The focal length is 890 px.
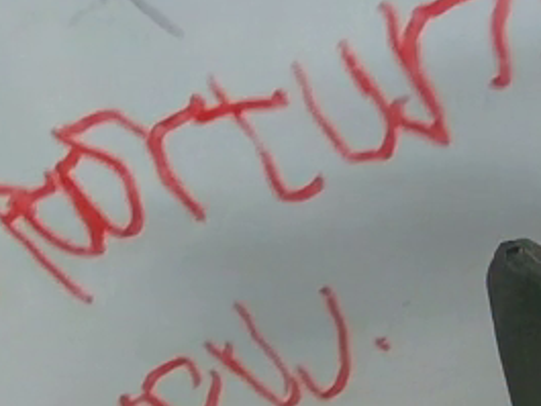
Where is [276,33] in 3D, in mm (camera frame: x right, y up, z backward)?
(1, 38, -195)

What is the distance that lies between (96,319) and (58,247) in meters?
0.028

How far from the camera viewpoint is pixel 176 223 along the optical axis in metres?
0.229

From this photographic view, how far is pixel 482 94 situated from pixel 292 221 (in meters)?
0.057

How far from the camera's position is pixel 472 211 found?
22.7 cm

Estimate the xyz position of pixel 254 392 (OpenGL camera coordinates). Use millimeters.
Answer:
(-5, -57, -271)

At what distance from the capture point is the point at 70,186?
0.221m

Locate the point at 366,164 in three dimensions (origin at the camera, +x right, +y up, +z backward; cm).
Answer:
(2.3, 1.0, -21.8)

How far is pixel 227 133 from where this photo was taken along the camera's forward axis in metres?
0.212

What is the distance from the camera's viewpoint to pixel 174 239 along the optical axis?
232 mm

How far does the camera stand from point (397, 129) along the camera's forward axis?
0.211 meters

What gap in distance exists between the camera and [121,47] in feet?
0.647

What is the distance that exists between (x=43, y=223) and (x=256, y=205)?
0.055 metres

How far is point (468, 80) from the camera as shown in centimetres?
20.3

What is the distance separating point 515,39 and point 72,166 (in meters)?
0.109

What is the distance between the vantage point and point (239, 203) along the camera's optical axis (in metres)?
0.225

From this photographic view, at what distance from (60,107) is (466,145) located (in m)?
0.097

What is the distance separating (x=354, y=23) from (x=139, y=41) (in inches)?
1.88
